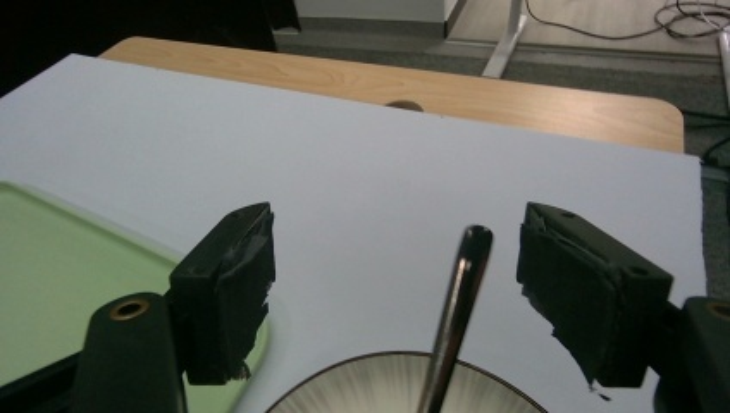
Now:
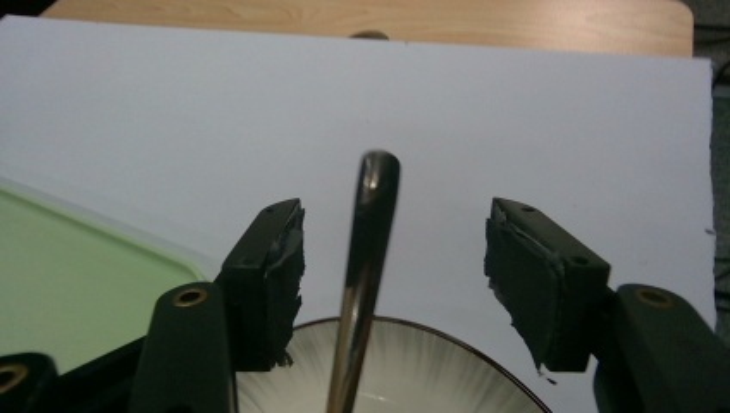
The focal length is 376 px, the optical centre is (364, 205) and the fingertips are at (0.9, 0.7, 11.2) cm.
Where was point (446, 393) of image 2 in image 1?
out of view
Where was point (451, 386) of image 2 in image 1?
out of view
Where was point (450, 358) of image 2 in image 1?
[490, 395]
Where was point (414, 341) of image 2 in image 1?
[459, 376]
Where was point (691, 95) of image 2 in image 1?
[684, 184]
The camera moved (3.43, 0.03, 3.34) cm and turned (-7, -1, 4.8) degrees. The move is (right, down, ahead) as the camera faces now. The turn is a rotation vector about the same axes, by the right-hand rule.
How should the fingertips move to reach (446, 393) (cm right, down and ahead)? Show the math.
Match in image 1: out of view, so can't triangulate
Depth ≈ 15.1 cm
Right of the camera = (x - centre x) · depth / focal length = (446 - 364) · 15.1 / 376 = 3.3 cm
Down from the camera = (y - centre y) · depth / focal length = (393 - 205) · 15.1 / 376 = 7.5 cm
Offset = (right, down, depth) - fingertips = (3.3, 7.5, 15.1) - (0.9, 0.7, 11.2) = (2.4, 6.8, 3.9) cm
Between the fingers? no
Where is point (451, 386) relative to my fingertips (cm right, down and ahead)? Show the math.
Match in image 1: out of view, so can't triangulate
Depth ≈ 15.0 cm
Right of the camera = (x - centre x) · depth / focal length = (451 - 364) · 15.0 / 376 = 3.5 cm
Down from the camera = (y - centre y) · depth / focal length = (386 - 205) · 15.0 / 376 = 7.2 cm
Offset = (right, down, depth) - fingertips = (3.5, 7.2, 15.0) - (0.9, 0.7, 11.2) = (2.6, 6.5, 3.8) cm
Between the fingers? no
